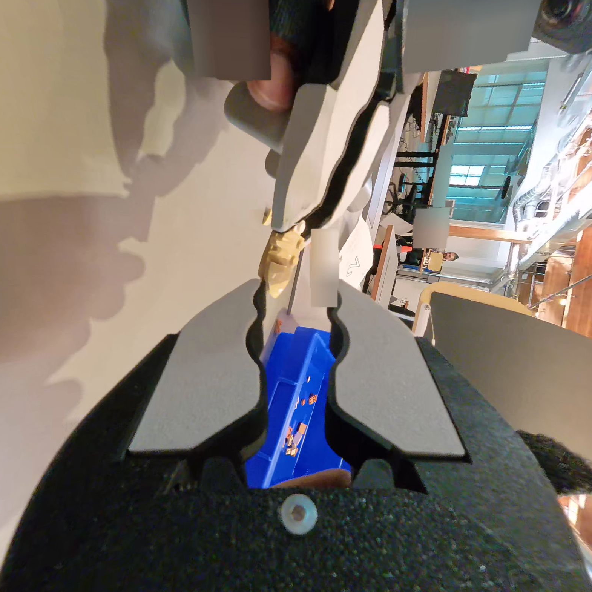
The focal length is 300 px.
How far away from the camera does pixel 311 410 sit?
1.844 ft

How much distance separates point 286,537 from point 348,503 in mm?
11

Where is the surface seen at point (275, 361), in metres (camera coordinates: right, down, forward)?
(-0.023, 0.077, 0.353)

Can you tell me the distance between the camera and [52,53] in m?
0.126

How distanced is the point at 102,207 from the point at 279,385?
236 millimetres

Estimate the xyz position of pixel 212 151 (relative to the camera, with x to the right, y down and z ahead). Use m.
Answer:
(-0.058, -0.101, 0.216)

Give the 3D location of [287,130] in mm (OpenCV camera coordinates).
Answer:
(-3, -66, 123)

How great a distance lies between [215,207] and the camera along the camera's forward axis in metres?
0.229

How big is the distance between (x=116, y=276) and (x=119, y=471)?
0.442 ft

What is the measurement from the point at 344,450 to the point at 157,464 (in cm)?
4.2

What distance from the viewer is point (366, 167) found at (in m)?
0.171

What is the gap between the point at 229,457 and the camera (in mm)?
69

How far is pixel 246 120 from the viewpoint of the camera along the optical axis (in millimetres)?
138

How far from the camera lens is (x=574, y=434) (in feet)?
2.057

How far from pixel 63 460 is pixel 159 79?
189mm

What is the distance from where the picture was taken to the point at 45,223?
0.133 metres

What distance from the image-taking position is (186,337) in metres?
0.092
